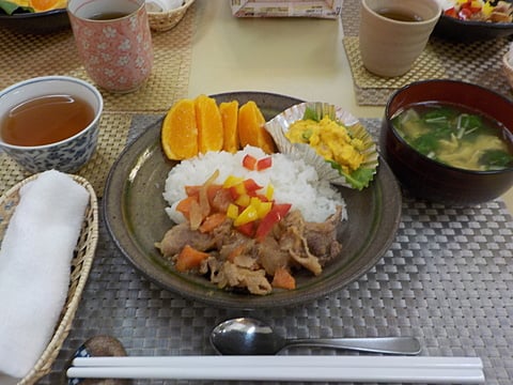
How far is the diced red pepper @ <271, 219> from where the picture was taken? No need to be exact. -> Maybe 0.43 m.
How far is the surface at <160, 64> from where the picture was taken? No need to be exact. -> Maybe 0.62 m.
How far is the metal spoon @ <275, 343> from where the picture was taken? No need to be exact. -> Maybe 0.39 m.
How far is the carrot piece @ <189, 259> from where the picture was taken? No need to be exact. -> Maybe 0.42 m.
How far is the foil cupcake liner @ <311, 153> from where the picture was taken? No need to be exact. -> Maybe 0.48 m.
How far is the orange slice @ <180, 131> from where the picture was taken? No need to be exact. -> Maybe 0.50 m.
